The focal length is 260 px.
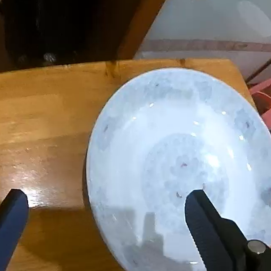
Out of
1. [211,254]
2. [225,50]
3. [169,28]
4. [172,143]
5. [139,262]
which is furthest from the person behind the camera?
[225,50]

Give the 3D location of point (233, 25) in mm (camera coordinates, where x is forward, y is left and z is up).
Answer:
(701, -309, 328)

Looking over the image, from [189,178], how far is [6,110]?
0.510ft

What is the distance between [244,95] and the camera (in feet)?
0.901

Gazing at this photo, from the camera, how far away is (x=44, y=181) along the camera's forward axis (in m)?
0.174

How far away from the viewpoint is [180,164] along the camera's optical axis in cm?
20.8

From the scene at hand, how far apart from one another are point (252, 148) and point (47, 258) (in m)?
0.195

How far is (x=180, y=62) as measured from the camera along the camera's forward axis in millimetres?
258

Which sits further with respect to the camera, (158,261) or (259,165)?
(259,165)

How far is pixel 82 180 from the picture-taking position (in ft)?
0.604

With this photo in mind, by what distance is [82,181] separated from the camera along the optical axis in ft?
0.603

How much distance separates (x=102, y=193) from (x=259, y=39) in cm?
91.5

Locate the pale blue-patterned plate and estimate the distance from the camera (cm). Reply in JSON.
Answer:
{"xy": [183, 178], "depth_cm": 20.5}

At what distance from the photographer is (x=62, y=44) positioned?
84.1 centimetres

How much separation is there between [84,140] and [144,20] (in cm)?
43.6

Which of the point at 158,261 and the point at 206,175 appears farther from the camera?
the point at 206,175

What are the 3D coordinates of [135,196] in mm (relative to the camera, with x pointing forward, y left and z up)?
(185, 0, -44)

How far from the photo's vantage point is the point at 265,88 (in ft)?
3.556
